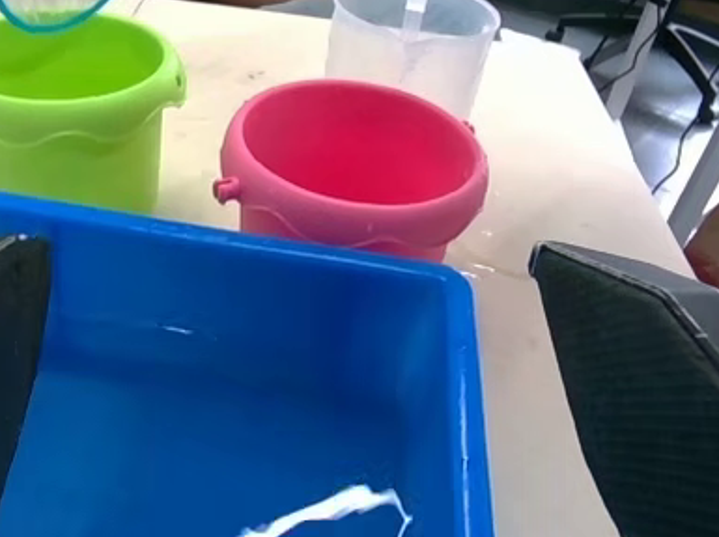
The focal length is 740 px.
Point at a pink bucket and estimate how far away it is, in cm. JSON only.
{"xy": [331, 161], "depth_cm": 35.6}
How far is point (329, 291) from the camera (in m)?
0.26
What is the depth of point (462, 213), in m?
0.28
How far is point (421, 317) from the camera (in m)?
0.26
